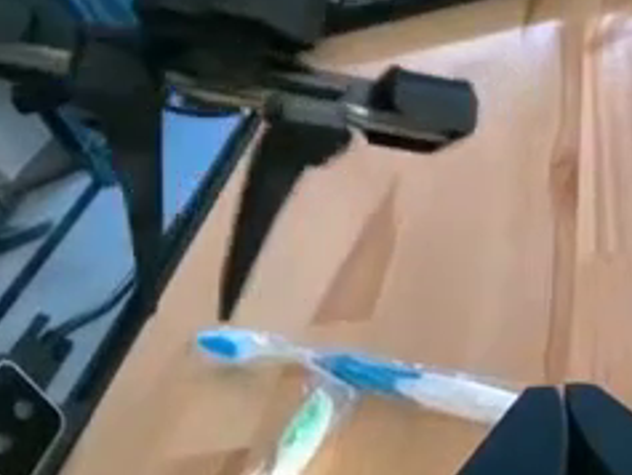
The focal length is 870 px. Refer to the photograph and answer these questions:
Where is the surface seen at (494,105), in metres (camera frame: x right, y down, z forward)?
(0.108, -0.079, 0.512)

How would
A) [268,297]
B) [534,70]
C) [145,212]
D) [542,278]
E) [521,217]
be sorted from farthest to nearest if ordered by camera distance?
[534,70]
[268,297]
[521,217]
[542,278]
[145,212]

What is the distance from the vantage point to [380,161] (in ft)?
1.679

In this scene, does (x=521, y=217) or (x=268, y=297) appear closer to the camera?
(x=521, y=217)

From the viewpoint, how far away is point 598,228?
1.244 ft

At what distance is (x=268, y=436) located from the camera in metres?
0.360

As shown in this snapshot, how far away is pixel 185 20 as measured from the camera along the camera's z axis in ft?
0.964

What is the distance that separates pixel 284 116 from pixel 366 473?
0.133 metres

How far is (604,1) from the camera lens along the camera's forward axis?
0.569 metres

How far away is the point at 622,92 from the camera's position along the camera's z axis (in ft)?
1.524

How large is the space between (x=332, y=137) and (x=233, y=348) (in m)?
0.131

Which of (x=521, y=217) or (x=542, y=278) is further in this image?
(x=521, y=217)

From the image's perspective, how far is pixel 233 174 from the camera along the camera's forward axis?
57.0 centimetres

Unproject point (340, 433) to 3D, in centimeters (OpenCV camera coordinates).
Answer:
(1.1, 7.7, 34.4)

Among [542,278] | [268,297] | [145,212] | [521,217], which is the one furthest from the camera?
[268,297]

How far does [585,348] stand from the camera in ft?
1.061

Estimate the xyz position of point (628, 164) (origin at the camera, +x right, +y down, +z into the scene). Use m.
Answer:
(0.154, -0.037, 0.409)

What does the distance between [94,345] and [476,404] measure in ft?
0.711

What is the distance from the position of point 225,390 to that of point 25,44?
169 millimetres

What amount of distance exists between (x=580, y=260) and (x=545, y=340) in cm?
5.0

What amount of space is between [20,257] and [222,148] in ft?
7.058

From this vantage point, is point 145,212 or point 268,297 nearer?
point 145,212

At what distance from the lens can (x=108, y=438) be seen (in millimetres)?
402
